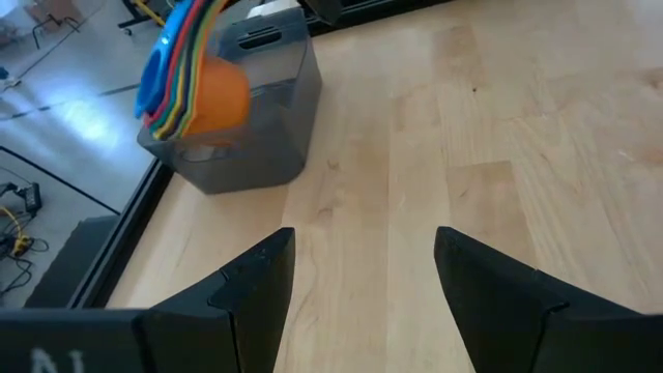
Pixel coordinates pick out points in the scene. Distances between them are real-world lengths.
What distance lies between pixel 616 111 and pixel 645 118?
0.059ft

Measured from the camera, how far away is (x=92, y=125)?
2638mm

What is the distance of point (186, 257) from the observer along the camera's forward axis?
30.2 cm

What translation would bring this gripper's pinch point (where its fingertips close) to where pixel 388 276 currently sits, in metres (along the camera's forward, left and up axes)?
(0.122, -0.028, -0.040)

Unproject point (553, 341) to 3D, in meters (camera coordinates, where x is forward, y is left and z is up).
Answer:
(0.057, -0.038, -0.026)

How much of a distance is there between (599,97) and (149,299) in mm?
408

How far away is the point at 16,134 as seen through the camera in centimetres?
302.9

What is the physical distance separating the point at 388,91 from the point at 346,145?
8.2 cm

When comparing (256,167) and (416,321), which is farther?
(256,167)

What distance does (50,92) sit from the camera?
136.14 inches

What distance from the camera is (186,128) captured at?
0.876ft

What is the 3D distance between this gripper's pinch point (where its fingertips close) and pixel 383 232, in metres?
0.147

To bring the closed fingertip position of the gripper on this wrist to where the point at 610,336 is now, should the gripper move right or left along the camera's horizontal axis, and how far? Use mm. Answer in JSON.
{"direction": "right", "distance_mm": 29}

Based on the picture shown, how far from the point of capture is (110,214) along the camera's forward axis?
183.8 centimetres

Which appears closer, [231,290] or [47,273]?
[231,290]

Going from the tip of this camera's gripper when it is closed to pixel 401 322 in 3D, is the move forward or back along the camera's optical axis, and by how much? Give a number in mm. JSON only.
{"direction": "forward", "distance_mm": 101}

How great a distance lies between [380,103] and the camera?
1.144ft

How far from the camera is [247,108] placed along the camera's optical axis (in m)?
0.287

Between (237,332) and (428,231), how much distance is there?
200 mm

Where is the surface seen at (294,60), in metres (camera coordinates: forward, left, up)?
(0.344, 0.041, 0.133)

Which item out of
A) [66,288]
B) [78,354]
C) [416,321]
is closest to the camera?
[78,354]

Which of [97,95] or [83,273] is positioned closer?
[83,273]

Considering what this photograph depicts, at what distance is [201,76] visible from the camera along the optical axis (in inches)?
10.32

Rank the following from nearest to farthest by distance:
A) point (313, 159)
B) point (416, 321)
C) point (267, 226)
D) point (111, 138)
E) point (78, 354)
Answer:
1. point (78, 354)
2. point (416, 321)
3. point (267, 226)
4. point (313, 159)
5. point (111, 138)

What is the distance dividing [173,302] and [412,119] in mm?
290

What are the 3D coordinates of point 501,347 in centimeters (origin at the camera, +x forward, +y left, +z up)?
(7.2, -3.6, -3.4)

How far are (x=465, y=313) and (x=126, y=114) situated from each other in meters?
3.044
